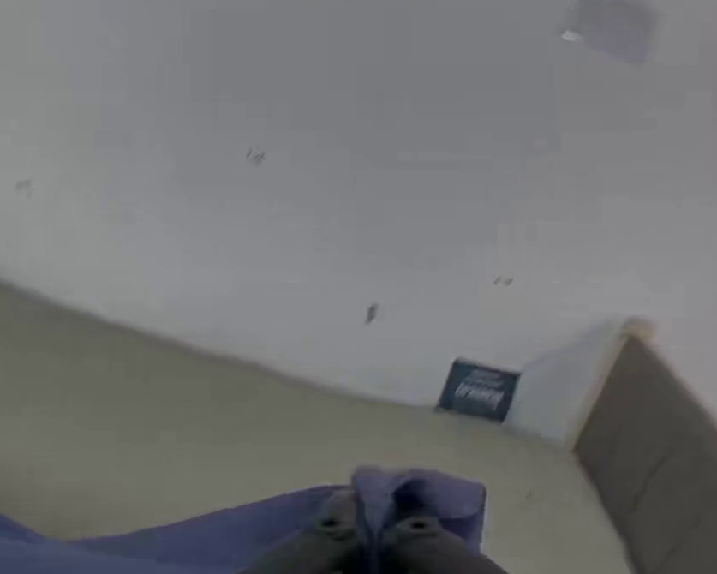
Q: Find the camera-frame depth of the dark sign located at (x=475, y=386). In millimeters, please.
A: 1169
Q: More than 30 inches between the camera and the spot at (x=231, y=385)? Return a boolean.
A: True
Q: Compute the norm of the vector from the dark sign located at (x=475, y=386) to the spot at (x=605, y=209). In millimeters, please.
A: 530
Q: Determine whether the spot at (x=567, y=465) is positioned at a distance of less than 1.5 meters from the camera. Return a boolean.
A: True
